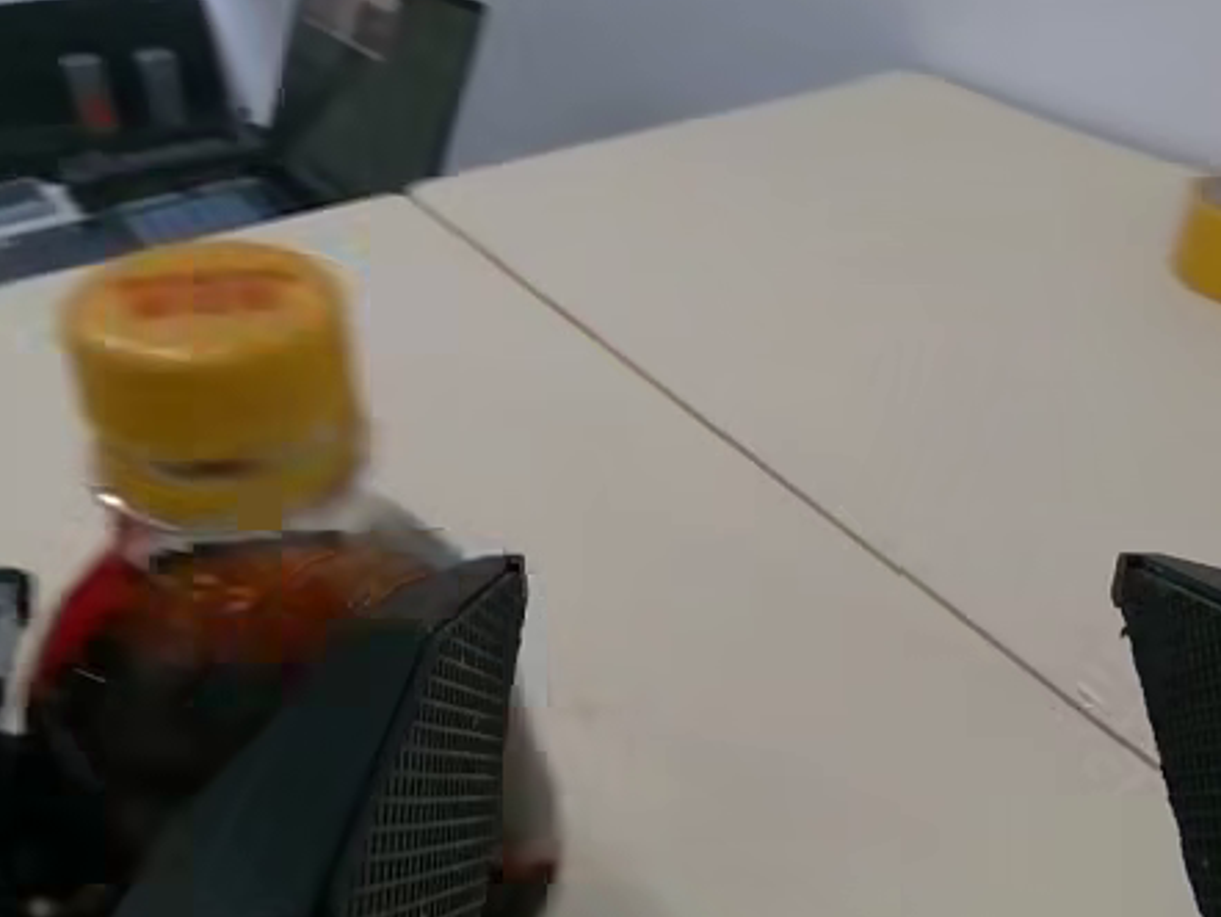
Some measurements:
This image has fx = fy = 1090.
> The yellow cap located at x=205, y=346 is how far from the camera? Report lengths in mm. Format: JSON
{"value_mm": 107}
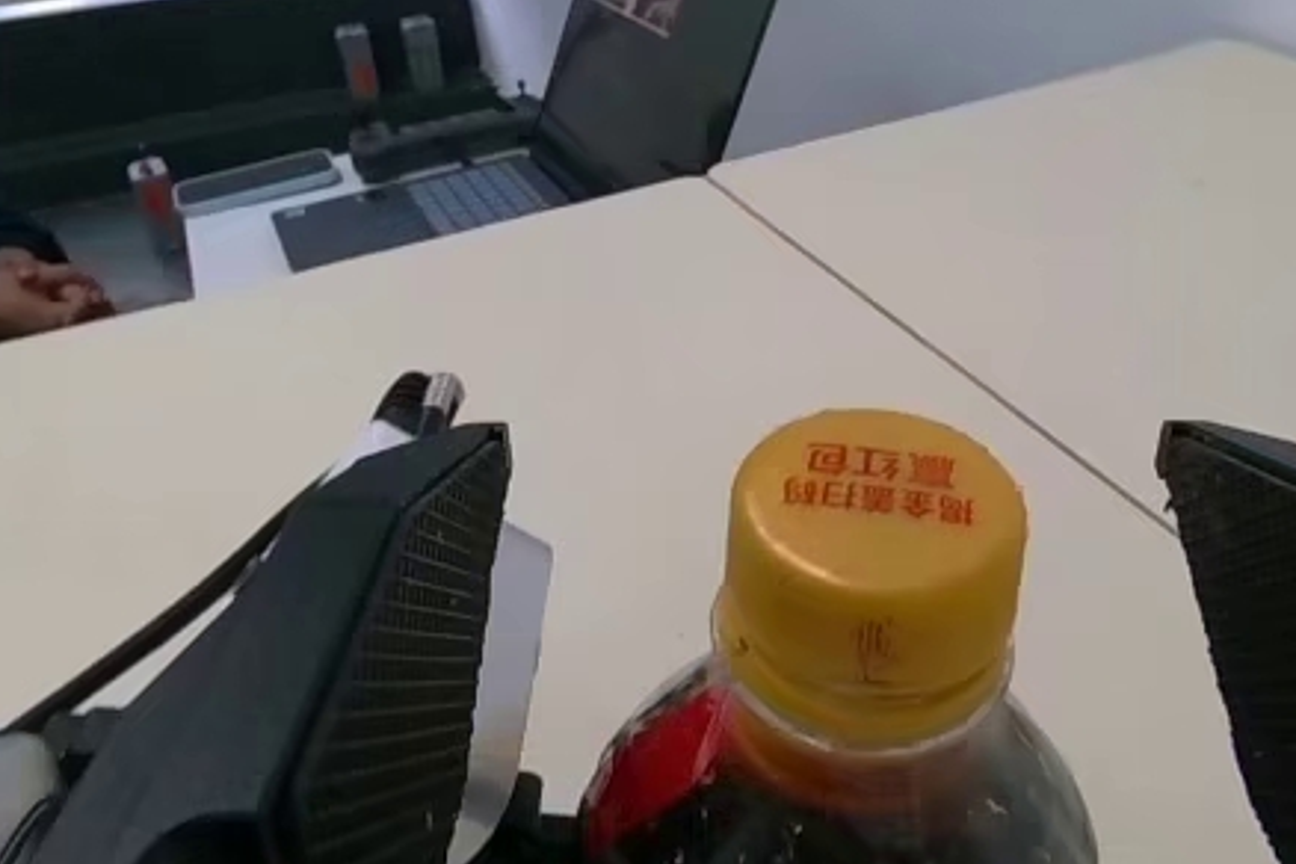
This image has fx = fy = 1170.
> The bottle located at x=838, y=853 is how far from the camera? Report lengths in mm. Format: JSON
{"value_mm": 98}
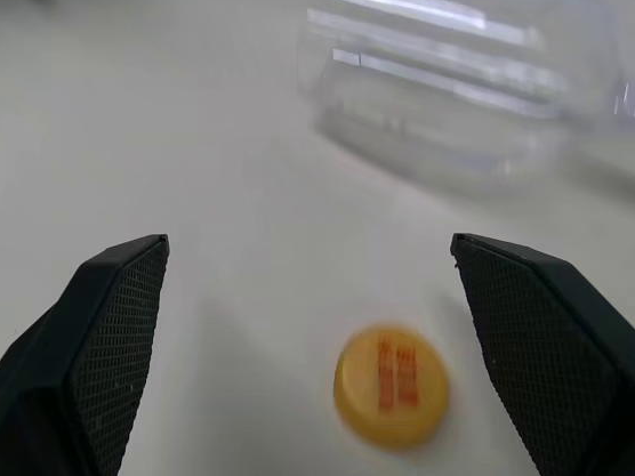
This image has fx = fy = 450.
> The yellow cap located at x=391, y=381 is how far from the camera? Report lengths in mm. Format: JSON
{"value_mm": 124}
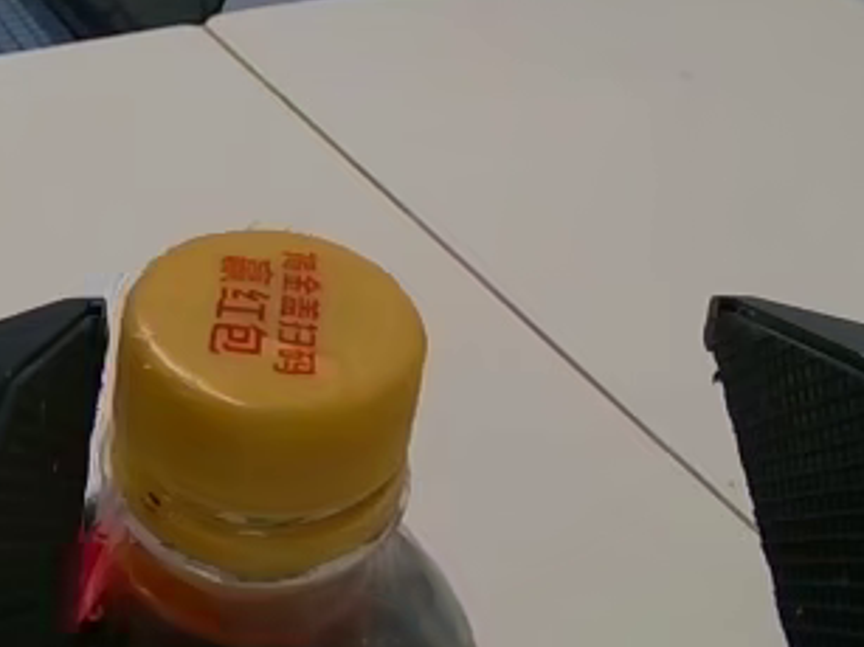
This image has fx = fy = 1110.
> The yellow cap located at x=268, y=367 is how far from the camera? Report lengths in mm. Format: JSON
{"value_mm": 89}
